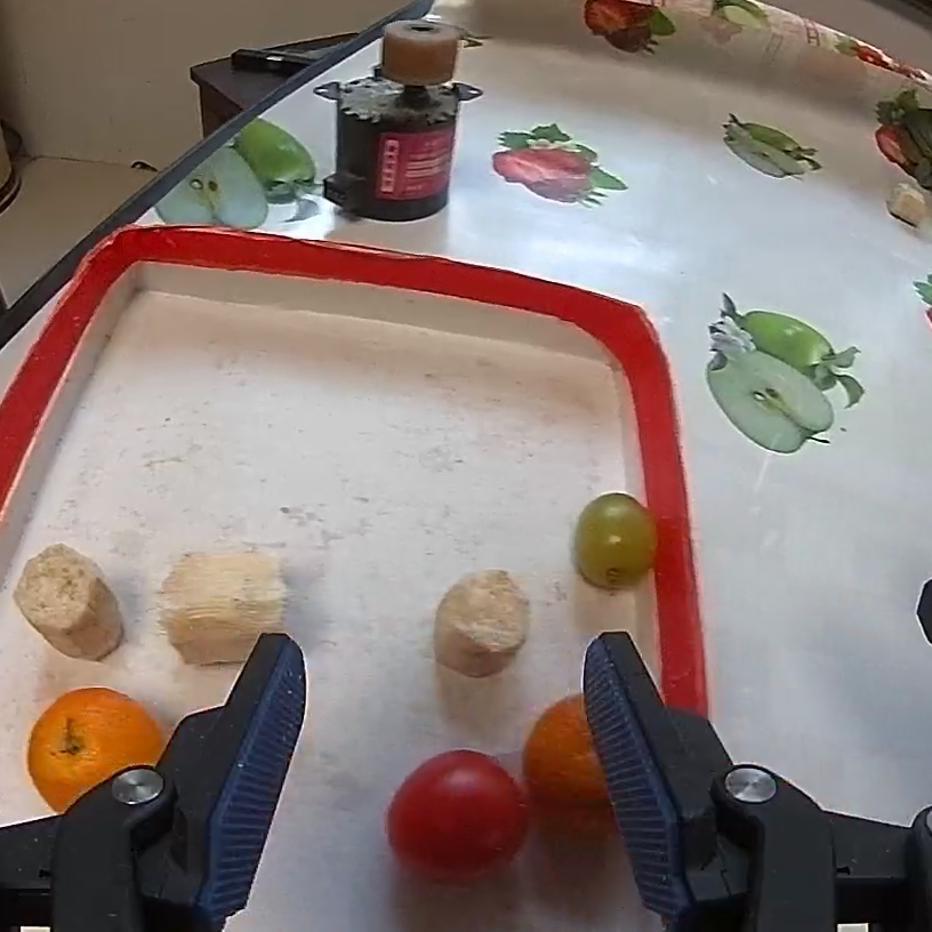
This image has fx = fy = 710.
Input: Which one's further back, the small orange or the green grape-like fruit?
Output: The green grape-like fruit
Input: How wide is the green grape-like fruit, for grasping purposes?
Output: Approximately 2.6 cm
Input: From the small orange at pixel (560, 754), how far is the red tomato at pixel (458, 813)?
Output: Approximately 2.8 cm
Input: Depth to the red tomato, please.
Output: Approximately 14.3 cm
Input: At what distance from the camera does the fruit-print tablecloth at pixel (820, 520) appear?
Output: Approximately 23.9 cm
